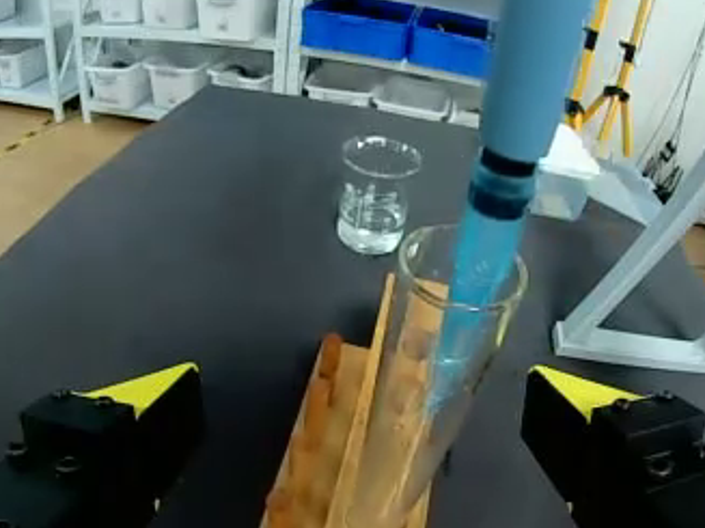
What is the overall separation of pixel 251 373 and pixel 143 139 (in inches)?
14.33

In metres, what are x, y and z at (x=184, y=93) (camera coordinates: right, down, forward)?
(-0.805, -0.786, 1.940)

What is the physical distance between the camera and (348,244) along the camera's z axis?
394 millimetres

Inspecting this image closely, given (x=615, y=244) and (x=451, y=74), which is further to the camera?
(x=451, y=74)

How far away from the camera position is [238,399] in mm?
272

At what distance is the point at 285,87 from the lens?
5.933 ft

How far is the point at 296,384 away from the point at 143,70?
2168 mm

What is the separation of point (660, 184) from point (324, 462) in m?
2.679

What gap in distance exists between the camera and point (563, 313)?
357 millimetres

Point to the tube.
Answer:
(427, 380)

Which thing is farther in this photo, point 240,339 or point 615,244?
point 615,244

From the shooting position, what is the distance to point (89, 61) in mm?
1977

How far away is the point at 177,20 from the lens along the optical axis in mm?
1680

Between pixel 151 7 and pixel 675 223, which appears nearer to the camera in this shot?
pixel 675 223

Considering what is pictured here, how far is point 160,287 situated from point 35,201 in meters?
1.728

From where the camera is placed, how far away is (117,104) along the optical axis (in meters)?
1.985

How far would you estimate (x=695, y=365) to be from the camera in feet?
0.988

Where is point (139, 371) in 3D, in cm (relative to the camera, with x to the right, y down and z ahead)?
(-14.1, 7.4, 27.4)
